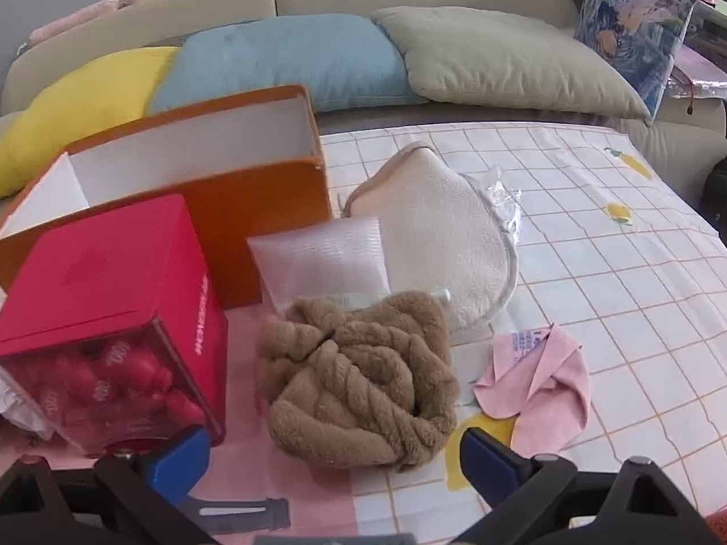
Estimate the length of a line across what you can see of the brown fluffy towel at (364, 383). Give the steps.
Physical size: about 11.3 cm
Edges: (258, 391), (454, 377)
Apparent size = sqrt((454 - 258)^2 + (391 - 377)^2) = 196 px
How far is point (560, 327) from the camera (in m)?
0.298
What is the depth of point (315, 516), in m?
0.225
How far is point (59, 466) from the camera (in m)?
0.256
